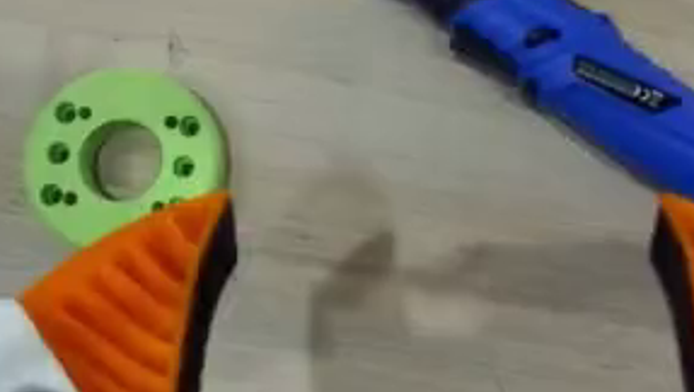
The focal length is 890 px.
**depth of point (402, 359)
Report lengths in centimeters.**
Roughly 41.7 cm from the viewpoint.

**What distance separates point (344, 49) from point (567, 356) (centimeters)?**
They're about 18.3 cm apart.

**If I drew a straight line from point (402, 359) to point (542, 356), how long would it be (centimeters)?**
They're about 6.6 cm apart.

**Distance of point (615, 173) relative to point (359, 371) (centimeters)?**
Estimated: 15.5 cm.

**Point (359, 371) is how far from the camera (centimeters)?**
Point (359, 371) sits about 41.7 cm away.

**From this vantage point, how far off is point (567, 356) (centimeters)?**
It's 41.3 cm away.

